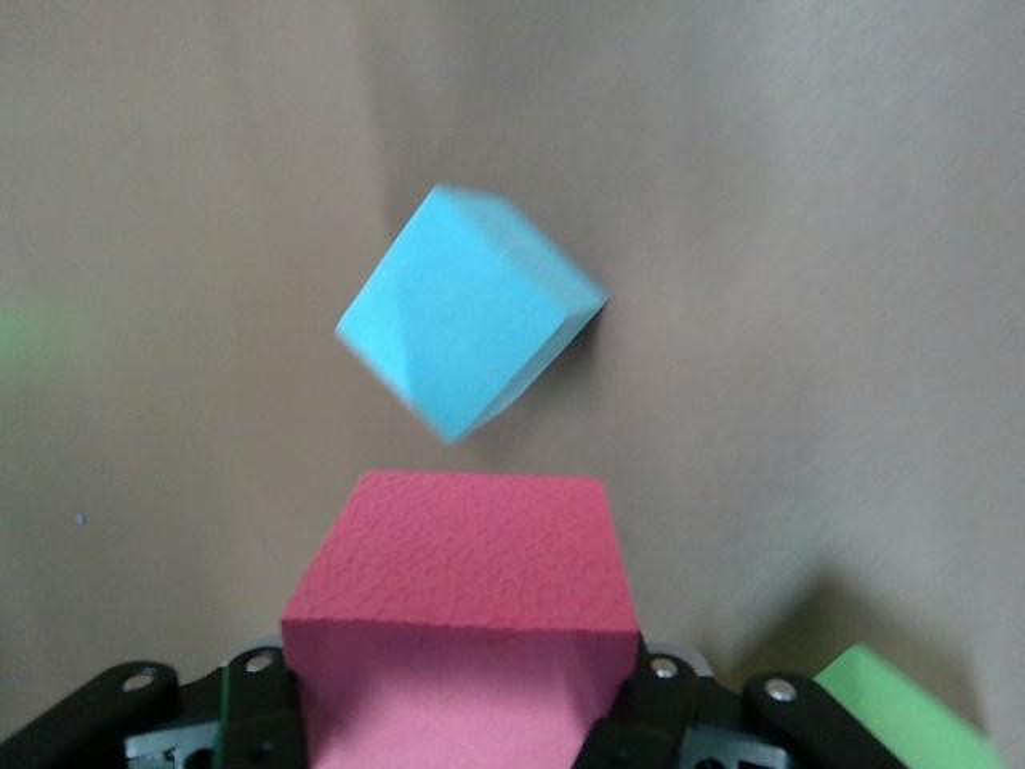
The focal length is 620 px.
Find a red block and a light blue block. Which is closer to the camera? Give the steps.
Red block: pixel (460, 624), depth ~ 10.2 cm
Light blue block: pixel (471, 303), depth ~ 19.7 cm
Depths: 10.2 < 19.7
Closer: red block
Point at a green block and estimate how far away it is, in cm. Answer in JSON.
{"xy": [905, 716], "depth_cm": 22.3}
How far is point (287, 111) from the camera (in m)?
0.267
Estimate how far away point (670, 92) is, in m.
0.215
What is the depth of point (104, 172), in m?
0.309
